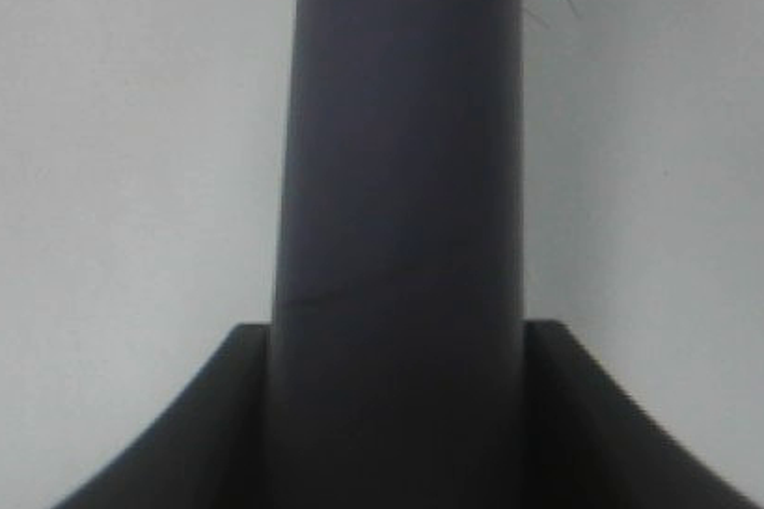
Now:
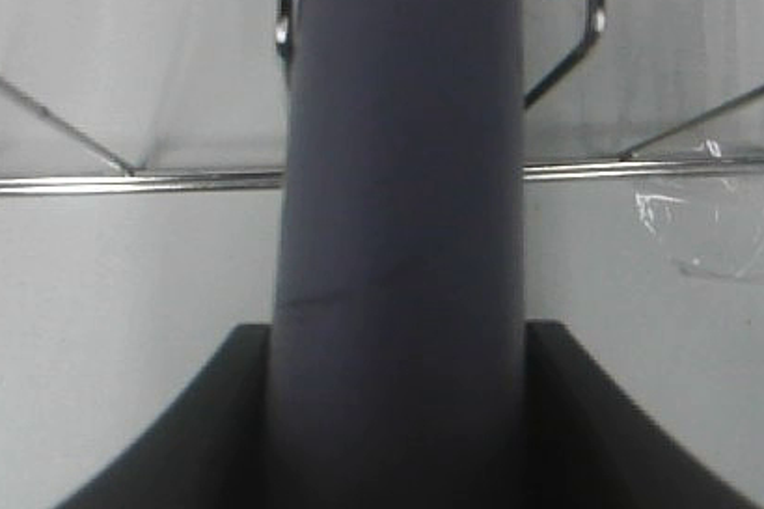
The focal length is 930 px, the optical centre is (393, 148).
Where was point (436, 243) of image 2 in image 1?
moved
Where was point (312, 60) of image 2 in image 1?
moved
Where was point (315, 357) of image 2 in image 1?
moved
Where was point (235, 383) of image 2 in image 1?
on the gripper
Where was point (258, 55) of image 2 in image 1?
out of view
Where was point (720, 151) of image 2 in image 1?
out of view
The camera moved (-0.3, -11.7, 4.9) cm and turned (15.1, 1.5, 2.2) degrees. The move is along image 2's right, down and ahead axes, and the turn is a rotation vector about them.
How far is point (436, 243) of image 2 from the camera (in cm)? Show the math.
Match in image 1: it moved, so can't triangulate
Depth by eye ≈ 10.8 cm
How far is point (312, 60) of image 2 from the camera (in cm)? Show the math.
Match in image 1: it moved, so can't triangulate
Depth by eye ≈ 11.8 cm
